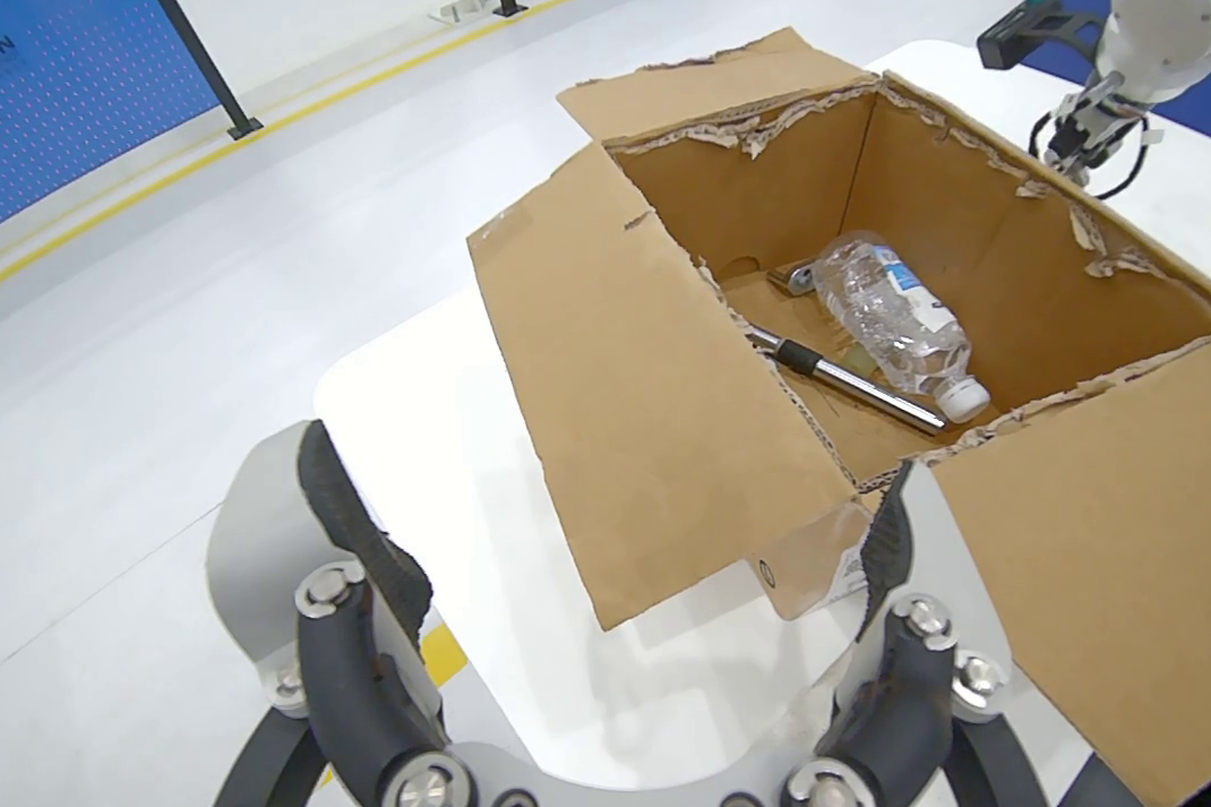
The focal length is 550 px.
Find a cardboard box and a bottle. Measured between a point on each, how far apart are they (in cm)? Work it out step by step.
Cardboard box: pixel (1159, 492), depth ≈ 19.6 cm
Bottle: pixel (867, 290), depth ≈ 42.9 cm
Gap in the image plane ≈ 14.0 cm
Depth gap = 42.9 - 19.6 = 23.3 cm
Total distance = √(gap in the image plane² + depth gap²) = √(14.0² + 23.3²) = 27.2 cm
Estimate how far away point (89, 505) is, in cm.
121.0
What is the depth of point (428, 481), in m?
0.413
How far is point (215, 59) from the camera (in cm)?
201.1
